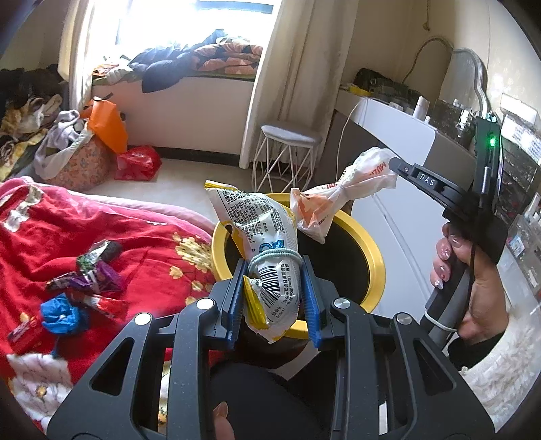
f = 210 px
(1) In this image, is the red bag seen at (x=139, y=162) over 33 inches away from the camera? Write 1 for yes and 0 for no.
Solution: 1
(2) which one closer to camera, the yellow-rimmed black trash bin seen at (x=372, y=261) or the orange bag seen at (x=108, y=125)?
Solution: The yellow-rimmed black trash bin
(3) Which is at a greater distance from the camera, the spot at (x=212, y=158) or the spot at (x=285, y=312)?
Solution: The spot at (x=212, y=158)
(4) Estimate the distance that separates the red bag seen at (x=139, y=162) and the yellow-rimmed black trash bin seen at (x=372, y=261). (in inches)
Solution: 55.7 inches
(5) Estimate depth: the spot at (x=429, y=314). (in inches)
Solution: 5.7 inches
